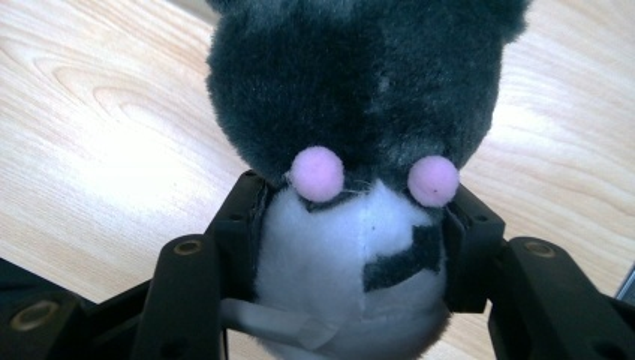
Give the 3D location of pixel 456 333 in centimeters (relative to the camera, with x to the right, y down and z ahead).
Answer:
(10.5, 11.4, 24.2)

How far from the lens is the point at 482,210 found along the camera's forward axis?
80 millimetres

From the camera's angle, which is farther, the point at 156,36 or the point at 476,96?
the point at 156,36

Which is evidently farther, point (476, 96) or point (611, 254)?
point (611, 254)

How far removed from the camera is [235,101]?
0.073 metres

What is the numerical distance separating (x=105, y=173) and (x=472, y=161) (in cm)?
25.9

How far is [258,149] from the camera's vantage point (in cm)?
7.7

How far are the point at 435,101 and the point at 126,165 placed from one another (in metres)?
0.224

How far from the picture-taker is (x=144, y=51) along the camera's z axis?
8.67 inches

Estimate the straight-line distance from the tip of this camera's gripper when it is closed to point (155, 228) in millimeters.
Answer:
174

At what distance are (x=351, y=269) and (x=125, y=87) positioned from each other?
0.221m

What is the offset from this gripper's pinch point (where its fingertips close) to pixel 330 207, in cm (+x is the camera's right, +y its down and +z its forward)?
(-0.6, -0.2, -3.9)

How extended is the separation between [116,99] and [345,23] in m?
0.215

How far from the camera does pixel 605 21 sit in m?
0.220

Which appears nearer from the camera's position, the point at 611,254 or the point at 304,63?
the point at 304,63

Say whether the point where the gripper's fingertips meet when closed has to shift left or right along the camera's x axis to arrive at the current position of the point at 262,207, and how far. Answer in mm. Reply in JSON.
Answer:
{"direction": "left", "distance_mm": 24}

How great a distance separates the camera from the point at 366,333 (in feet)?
0.238

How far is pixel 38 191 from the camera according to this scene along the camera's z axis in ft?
0.749

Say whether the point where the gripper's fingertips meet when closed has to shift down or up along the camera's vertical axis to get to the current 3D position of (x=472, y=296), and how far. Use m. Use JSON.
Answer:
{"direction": "down", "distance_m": 0.021}

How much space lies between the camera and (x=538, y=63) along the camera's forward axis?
22.3 centimetres

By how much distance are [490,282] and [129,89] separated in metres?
0.240

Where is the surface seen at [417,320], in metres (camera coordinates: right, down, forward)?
(0.024, 0.033, 0.077)

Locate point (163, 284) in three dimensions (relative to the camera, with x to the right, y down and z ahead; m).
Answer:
(-0.028, 0.019, 0.060)

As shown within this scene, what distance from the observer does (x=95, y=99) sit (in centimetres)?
22.3

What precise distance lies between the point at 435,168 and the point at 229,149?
179 mm
